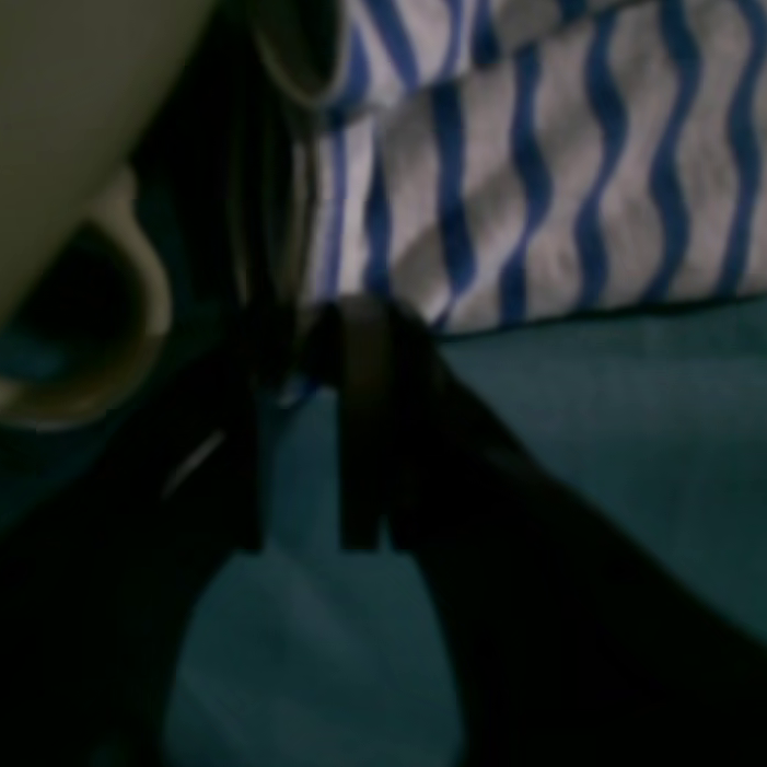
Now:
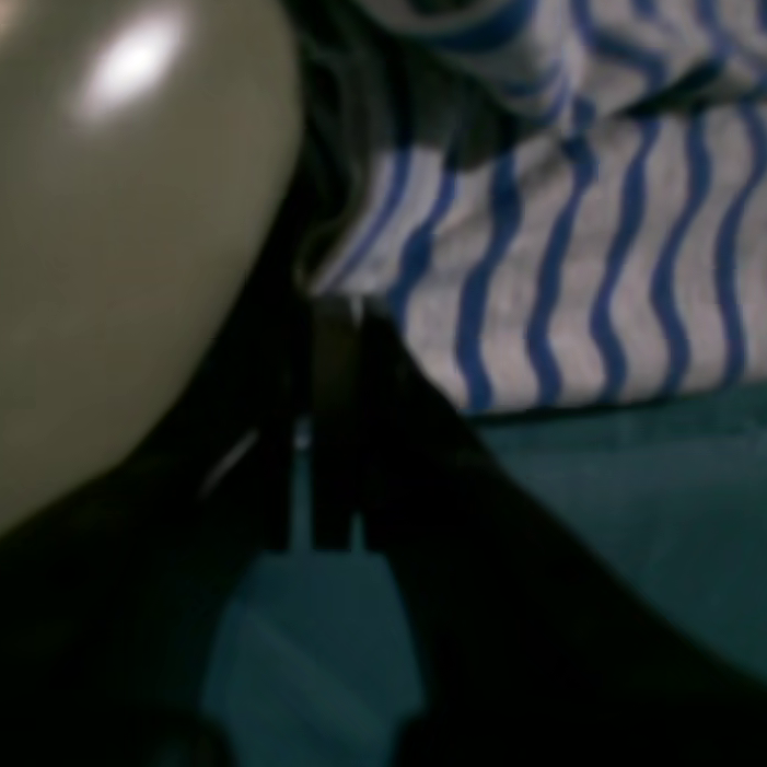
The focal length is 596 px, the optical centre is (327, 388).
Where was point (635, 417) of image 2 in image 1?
[666, 321]
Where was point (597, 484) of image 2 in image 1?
[621, 388]
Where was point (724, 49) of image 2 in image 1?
out of view
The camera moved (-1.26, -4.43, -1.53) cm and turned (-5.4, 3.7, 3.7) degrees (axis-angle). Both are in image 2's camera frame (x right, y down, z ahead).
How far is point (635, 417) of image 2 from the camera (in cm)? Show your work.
Match in image 1: (666, 321)
Lens distortion: small
Without the rotation = (666, 321) rotated by (5.4, -3.7, -3.7) degrees = (615, 246)
Disparity in y = 246 - 417 = -171 px
Pixels from centre = 246 - 388 = -142 px
Depth = (focal length * move down - pixels from centre * move ahead) / disparity = (596 * (-4.43) - (-142) * (-1.53)) / (-171) = (-2640.28 - 217.26) / (-171) = -2857.54 / (-171) = 16.7 cm
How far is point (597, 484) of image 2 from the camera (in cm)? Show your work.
Match in image 1: (621, 388)
Lens distortion: small
Without the rotation = (621, 388) rotated by (5.4, -3.7, -3.7) degrees = (574, 315)
Disparity in y = 315 - 484 = -169 px
Pixels from centre = 315 - 388 = -73 px
Depth = (focal length * move down - pixels from centre * move ahead) / disparity = (596 * (-4.43) - (-73) * (-1.53)) / (-169) = (-2640.28 - 111.69) / (-169) = -2751.97 / (-169) = 16.3 cm
